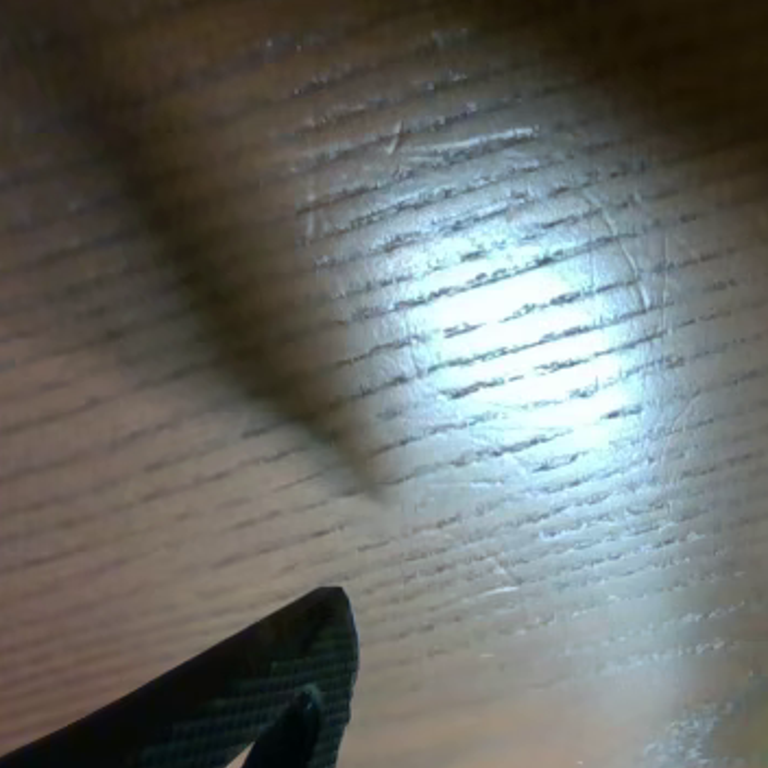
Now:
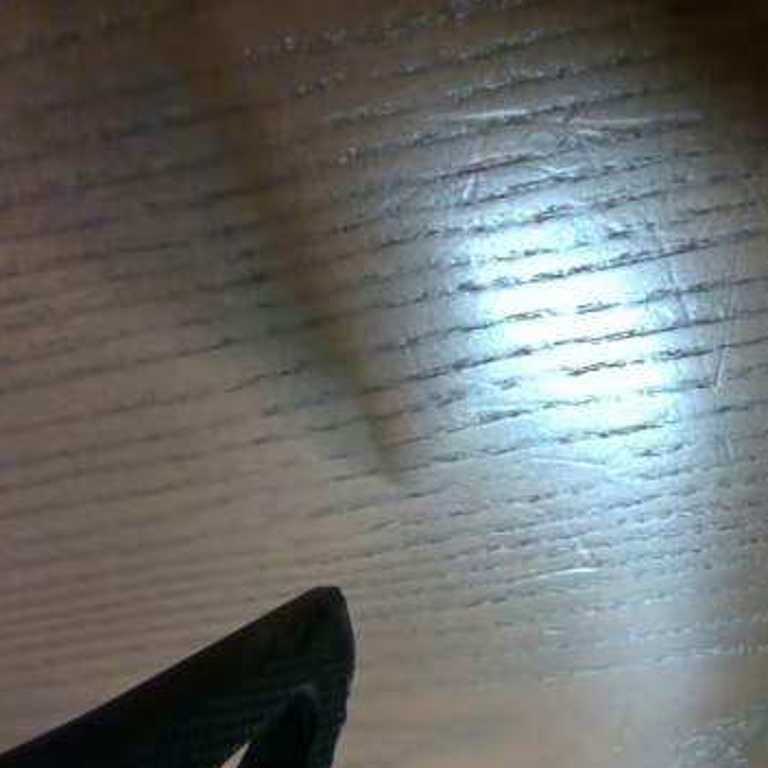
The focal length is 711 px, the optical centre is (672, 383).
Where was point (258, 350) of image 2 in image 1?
[192, 386]
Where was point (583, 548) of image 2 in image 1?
[559, 552]
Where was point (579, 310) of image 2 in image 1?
[508, 314]
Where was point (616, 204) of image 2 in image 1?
[528, 204]
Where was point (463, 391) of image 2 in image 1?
[405, 407]
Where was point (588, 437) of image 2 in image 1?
[536, 441]
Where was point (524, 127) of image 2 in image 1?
[424, 136]
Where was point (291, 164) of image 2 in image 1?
[197, 196]
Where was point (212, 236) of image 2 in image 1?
[128, 276]
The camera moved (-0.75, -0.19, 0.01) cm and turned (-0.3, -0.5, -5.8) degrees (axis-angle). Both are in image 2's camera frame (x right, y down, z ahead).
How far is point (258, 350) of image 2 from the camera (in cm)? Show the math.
Match in image 1: (192, 386)
Lens distortion: small
With the camera's turn undone = (192, 386) rotated by (0.3, 0.5, 5.8) degrees = (203, 334)
Shift in x = 203 - 258 = -55 px
Pixels from centre = 203 - 672 = -469 px
Depth = (focal length · move right - pixels from centre · move ahead) / shift = (711 · (-0.75) - (-469) · 0.01) / (-55) = (-533.25 - (-4.69)) / (-55) = -528.56 / (-55) = 9.6 cm
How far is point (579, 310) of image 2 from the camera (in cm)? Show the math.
Match in image 1: (508, 314)
Lens distortion: small
With the camera's turn undone = (508, 314) rotated by (0.3, 0.5, 5.8) degrees = (522, 294)
Shift in x = 522 - 579 = -57 px
Pixels from centre = 522 - 672 = -150 px
Depth = (focal length · move right - pixels from centre · move ahead) / shift = (711 · (-0.75) - (-150) · 0.01) / (-57) = (-533.25 - (-1.5)) / (-57) = -531.75 / (-57) = 9.3 cm
